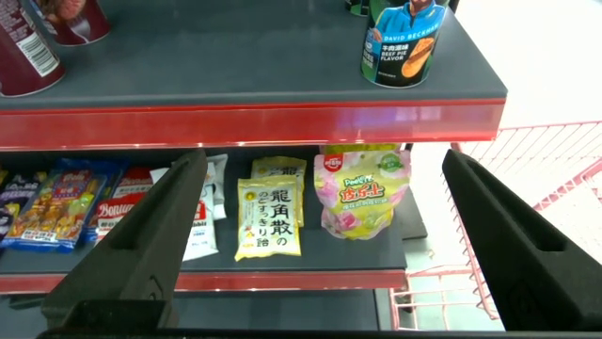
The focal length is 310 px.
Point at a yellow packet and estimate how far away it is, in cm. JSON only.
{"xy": [268, 231], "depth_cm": 69.2}
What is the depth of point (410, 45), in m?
0.267
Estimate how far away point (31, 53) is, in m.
0.293
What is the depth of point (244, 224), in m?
0.700
